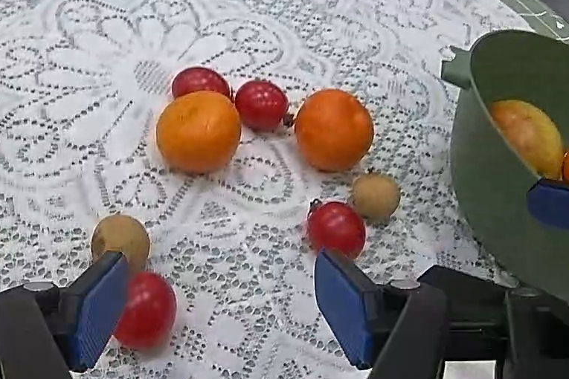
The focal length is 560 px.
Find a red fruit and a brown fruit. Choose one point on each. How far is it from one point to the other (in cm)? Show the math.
Red fruit: at (147, 308), depth ≈ 21.2 cm
Brown fruit: at (119, 238), depth ≈ 23.8 cm
Offset across the image ≈ 2.8 cm
Depth offset = 23.8 - 21.2 = 2.6 cm
Straight-line distance = √(offset across the image² + depth offset²) = √(2.8² + 2.6²) = 3.8 cm
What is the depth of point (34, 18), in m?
0.389
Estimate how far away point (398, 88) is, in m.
0.401
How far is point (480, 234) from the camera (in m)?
0.278
